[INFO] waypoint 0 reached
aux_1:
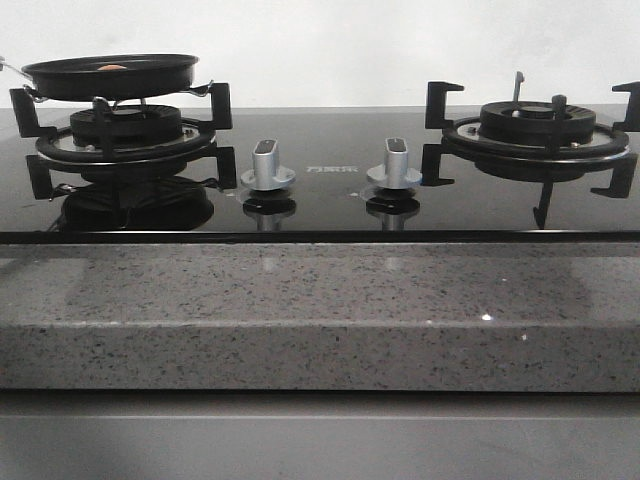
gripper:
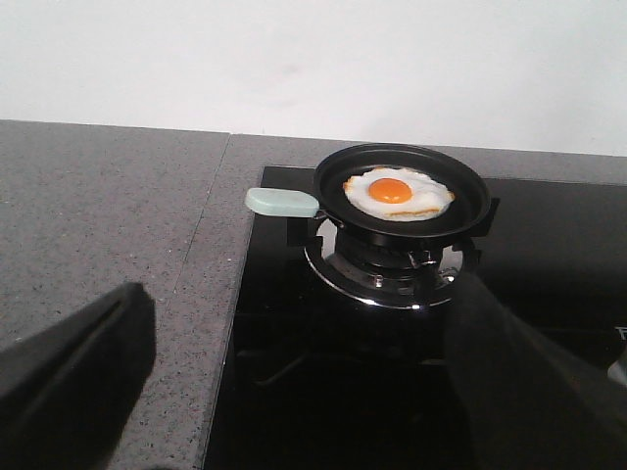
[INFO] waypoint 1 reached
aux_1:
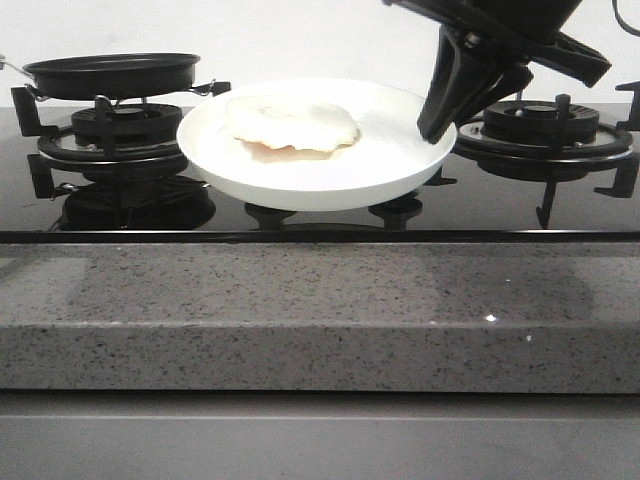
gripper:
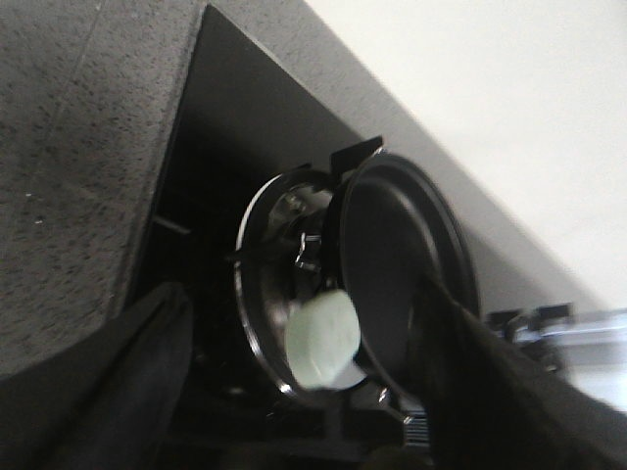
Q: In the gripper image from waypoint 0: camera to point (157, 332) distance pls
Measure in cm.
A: 40.6 centimetres.
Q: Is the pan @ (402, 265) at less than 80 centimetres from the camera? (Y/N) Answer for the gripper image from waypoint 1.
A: Y.
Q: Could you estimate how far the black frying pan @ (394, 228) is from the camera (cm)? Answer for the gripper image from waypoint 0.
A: 40.6 centimetres.
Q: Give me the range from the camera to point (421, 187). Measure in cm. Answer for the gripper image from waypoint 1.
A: 36.2 centimetres.
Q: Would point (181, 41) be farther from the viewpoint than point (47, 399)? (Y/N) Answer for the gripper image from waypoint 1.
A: Y.
